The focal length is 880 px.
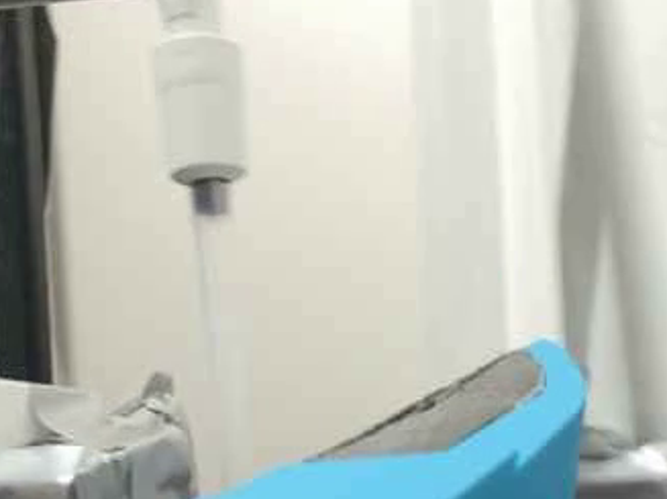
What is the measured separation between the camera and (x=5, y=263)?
1.092 meters

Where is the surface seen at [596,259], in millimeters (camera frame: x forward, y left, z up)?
(393, -119, -5)

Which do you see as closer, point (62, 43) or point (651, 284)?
point (651, 284)

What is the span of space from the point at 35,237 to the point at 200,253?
79.8 cm

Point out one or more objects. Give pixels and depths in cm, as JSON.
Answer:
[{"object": "slim pipette", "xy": [198, 98], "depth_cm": 34.2}]

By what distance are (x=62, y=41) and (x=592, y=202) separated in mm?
887

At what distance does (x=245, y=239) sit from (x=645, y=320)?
80.4cm

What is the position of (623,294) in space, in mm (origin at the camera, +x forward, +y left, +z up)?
(379, -127, -20)

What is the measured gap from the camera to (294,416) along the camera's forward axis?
1108 millimetres

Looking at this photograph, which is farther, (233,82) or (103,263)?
(103,263)

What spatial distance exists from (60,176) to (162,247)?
150 millimetres

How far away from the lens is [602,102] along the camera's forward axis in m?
0.388

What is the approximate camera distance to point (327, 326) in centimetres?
109.7

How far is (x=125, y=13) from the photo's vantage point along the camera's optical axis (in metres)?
1.118

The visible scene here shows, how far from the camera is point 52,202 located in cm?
113.8

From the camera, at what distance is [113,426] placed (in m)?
0.441

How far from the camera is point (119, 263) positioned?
1131 mm
